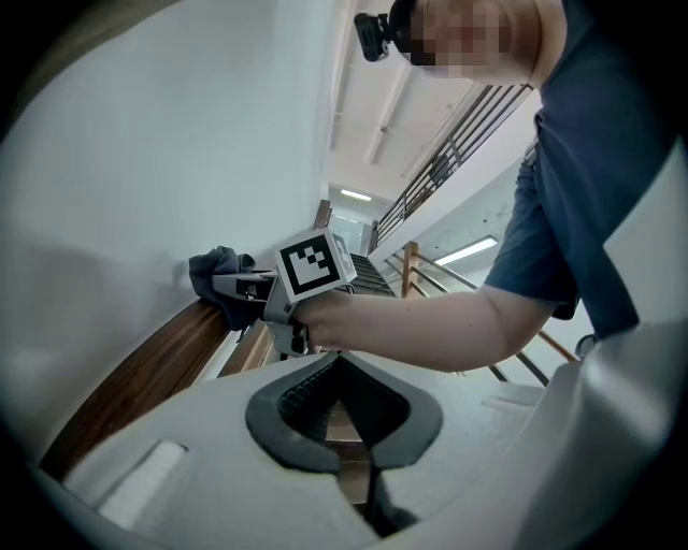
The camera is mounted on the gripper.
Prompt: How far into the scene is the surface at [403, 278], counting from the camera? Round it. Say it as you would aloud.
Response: two hundred twenty-one centimetres

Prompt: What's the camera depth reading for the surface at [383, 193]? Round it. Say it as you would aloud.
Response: four hundred eighty-seven centimetres

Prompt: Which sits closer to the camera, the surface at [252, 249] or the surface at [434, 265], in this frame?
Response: the surface at [252, 249]

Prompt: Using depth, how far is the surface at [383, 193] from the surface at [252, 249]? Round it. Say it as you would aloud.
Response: five hundred thirty-one centimetres

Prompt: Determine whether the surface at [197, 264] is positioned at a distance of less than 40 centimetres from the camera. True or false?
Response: true

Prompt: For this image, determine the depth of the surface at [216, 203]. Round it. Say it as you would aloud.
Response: twenty-four centimetres

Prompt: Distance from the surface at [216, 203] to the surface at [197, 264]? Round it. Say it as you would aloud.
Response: fourteen centimetres

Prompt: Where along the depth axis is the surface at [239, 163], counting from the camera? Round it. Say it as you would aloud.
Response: twenty-seven centimetres

